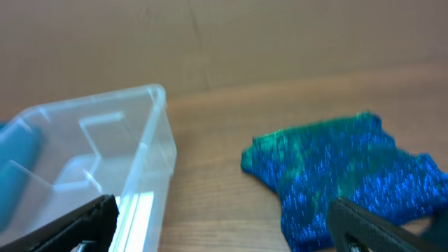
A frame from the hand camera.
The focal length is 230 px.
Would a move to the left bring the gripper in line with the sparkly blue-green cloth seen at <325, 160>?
no

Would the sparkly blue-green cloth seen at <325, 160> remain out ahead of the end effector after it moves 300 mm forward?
no

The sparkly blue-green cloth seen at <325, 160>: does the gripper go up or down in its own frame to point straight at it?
down

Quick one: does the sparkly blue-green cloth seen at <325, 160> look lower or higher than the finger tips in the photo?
higher

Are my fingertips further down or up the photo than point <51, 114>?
down

